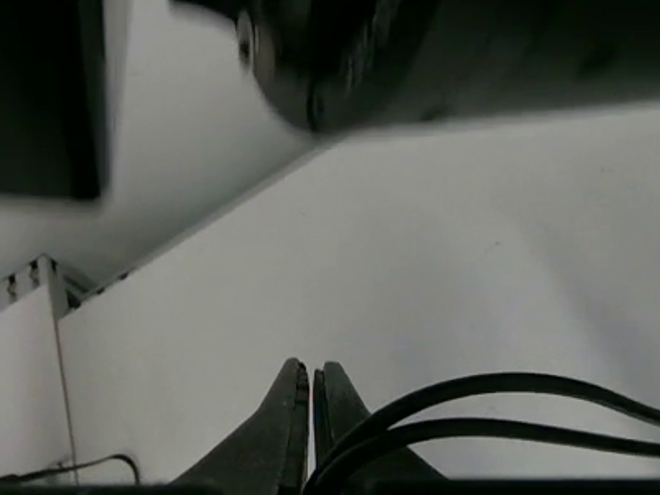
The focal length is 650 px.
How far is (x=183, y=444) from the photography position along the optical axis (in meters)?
0.499

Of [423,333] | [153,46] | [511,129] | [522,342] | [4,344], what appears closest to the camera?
[522,342]

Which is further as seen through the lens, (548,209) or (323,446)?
(548,209)

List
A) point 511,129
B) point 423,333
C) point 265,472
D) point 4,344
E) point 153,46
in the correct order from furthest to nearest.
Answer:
point 4,344 → point 153,46 → point 511,129 → point 423,333 → point 265,472

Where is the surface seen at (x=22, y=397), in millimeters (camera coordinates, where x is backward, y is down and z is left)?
(-578, 137, 281)

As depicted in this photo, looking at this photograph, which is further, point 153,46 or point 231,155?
point 231,155

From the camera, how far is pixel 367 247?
0.524 meters

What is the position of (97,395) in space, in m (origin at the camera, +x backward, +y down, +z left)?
(-0.558, 0.130, 0.203)

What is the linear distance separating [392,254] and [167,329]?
210 millimetres

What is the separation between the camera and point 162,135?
64.3cm

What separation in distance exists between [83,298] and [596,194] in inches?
19.14

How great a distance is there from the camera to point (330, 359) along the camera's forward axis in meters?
0.487

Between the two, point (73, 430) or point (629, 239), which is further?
point (73, 430)

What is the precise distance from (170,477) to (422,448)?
199mm

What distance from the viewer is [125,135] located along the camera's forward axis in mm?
628

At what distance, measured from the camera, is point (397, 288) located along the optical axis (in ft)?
1.621

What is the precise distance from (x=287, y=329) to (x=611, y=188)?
0.864 ft

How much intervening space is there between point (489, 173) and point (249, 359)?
241 mm

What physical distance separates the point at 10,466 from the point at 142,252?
27.6 centimetres

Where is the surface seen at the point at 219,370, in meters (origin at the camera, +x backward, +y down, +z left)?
(-0.521, 0.100, 0.089)

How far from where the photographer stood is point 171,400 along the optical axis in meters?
0.524

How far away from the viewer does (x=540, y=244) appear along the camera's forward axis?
466mm

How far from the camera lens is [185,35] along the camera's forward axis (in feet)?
1.902
